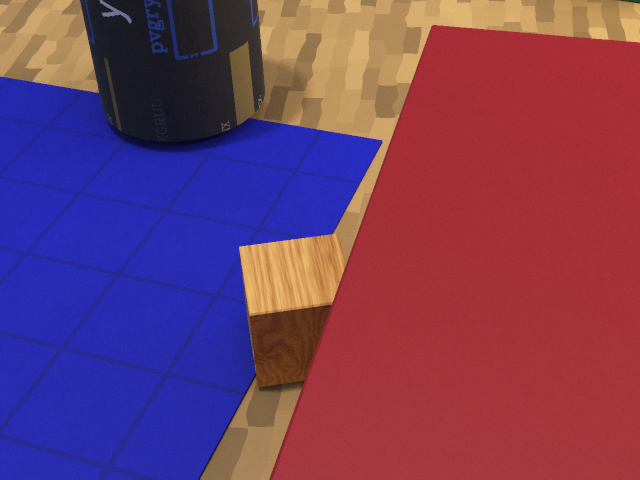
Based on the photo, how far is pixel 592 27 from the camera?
51.8 centimetres

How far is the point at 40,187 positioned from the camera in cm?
42.8

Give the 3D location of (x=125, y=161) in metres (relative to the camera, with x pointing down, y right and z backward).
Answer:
(-0.034, -0.085, -0.440)

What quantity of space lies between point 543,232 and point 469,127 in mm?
48

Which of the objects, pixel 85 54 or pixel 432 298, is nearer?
pixel 432 298

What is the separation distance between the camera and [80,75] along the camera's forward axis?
0.50m

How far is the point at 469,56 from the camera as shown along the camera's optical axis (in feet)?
1.01

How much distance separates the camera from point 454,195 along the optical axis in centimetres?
25.5

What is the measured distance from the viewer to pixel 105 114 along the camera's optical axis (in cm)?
45.5

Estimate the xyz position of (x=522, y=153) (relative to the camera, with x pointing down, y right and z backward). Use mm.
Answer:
(-23, 54, -268)

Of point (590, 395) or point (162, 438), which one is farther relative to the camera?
point (162, 438)

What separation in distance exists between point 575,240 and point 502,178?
2.9cm

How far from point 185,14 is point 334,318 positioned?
0.22m

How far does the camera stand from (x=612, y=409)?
199mm

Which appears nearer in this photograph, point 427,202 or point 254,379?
point 427,202

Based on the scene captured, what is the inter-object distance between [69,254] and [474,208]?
197mm

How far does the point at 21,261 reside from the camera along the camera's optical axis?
391mm
